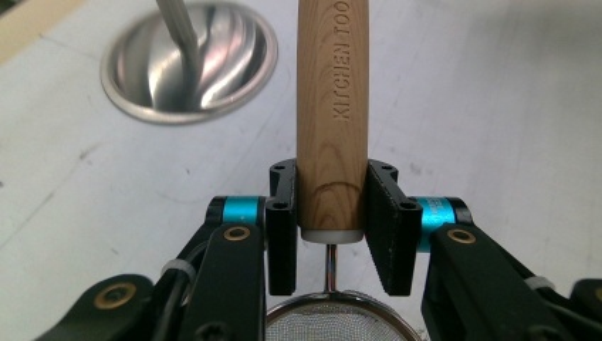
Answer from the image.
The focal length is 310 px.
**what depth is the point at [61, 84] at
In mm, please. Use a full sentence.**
The distance from the camera to the point at [61, 84] is 249 mm.

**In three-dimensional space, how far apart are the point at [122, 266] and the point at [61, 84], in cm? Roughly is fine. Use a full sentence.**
The 3D distance between the point at [122, 266] and the point at [61, 84] comes to 17 cm.

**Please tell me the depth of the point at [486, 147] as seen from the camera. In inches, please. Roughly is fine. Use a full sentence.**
From the lens, the point at [486, 147] is about 9 in away.

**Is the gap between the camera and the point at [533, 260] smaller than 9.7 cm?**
no

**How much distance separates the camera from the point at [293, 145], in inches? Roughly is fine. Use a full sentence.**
Measured from the camera, the point at [293, 145] is 9 in away.

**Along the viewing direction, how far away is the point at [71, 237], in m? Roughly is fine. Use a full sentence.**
In this image, the depth of the point at [71, 237] is roughly 0.19 m.

